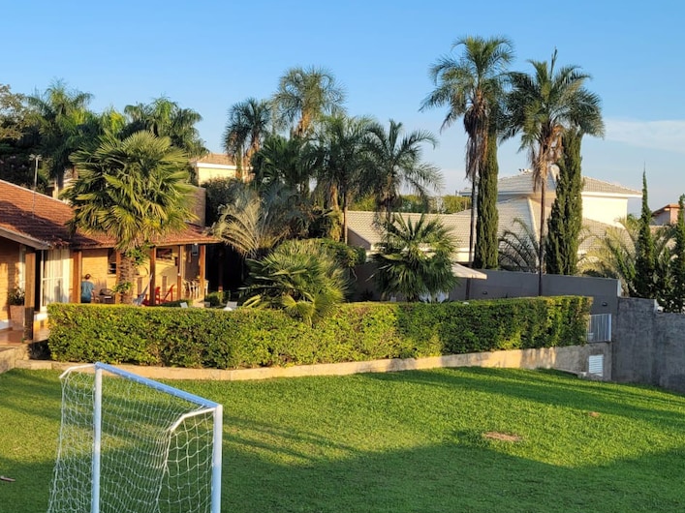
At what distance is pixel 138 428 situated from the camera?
1265 cm

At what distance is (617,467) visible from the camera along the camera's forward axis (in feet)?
41.1

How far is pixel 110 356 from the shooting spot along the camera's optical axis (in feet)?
57.2

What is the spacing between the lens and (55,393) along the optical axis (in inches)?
601

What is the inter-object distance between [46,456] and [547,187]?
43.2 m

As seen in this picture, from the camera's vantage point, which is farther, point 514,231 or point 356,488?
point 514,231

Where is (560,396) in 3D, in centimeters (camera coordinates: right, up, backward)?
(485, -312, -1850)

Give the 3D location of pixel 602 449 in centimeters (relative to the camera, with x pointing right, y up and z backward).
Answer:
(424, -317, -1363)

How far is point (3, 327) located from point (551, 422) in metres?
13.9

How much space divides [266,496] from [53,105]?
149ft

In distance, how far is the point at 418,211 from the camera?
47.8m

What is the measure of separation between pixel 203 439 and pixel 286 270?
6.75 metres

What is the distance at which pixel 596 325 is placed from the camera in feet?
80.8

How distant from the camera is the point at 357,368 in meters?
19.4

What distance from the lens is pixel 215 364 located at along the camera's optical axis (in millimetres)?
17551

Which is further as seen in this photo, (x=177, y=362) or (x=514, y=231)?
(x=514, y=231)

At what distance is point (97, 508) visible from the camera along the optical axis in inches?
320

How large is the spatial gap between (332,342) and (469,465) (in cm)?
725

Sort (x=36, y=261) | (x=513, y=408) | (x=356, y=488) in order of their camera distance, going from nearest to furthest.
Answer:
(x=356, y=488) < (x=513, y=408) < (x=36, y=261)

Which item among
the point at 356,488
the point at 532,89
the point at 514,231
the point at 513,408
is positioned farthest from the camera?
the point at 514,231

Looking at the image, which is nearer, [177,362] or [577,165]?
[177,362]

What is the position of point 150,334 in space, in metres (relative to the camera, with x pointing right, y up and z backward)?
(-4.16, -1.69, -17.47)

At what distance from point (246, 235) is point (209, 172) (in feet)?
117
